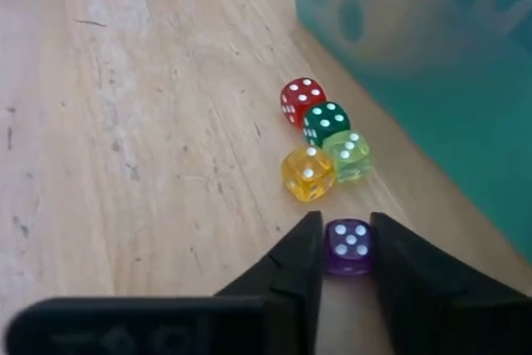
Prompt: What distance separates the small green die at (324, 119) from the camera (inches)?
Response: I'd say 4.8 in.

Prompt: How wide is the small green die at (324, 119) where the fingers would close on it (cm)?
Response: I'd put it at 1.7 cm.

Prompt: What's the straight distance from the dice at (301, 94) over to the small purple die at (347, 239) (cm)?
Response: Around 5.9 cm.

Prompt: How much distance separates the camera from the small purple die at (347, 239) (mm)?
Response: Roughly 101 mm from the viewpoint.

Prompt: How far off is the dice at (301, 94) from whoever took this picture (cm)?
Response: 12.9 cm from the camera.

